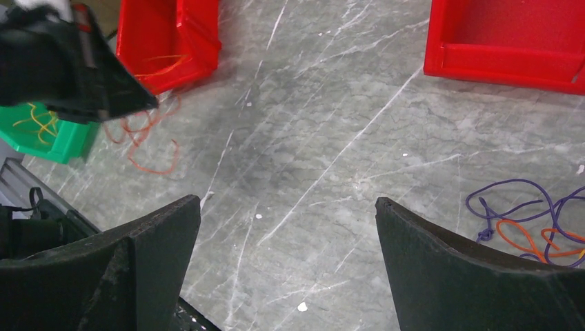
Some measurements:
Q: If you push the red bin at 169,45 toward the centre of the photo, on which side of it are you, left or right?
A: Left
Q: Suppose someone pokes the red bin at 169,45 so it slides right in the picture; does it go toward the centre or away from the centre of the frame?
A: Toward the centre
